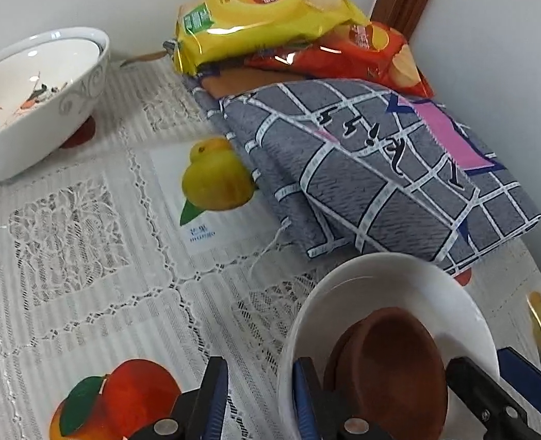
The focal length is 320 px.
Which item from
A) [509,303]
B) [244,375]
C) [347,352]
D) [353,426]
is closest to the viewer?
[353,426]

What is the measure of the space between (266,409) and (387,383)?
6.7 centimetres

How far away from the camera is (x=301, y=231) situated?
191mm

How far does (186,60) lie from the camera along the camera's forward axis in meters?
0.273

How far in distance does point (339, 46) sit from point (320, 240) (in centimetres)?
23.1

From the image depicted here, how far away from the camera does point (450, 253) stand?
21.3cm

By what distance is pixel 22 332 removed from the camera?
13.8cm

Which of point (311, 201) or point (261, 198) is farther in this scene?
point (261, 198)

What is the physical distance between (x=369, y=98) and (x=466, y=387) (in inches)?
8.94

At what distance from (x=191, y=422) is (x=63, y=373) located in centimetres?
11.6

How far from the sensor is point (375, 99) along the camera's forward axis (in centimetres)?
25.2

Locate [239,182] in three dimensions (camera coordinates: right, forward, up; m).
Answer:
(-0.022, 0.230, 0.028)

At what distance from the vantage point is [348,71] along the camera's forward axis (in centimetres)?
30.6

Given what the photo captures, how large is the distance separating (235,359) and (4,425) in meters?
0.149

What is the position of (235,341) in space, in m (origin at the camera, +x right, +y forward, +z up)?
(-0.019, 0.165, -0.066)

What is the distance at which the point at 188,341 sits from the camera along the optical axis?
159mm

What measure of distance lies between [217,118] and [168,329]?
0.175 m

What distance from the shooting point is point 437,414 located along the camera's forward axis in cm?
11.4

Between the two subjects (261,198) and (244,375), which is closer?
(244,375)

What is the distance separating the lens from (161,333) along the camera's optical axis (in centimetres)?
15.9

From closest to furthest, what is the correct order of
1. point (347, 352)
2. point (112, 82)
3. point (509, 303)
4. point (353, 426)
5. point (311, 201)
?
point (353, 426), point (347, 352), point (311, 201), point (509, 303), point (112, 82)

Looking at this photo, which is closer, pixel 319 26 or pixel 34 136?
pixel 34 136

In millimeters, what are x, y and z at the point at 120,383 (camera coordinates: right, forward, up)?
(-80, 138, -83)
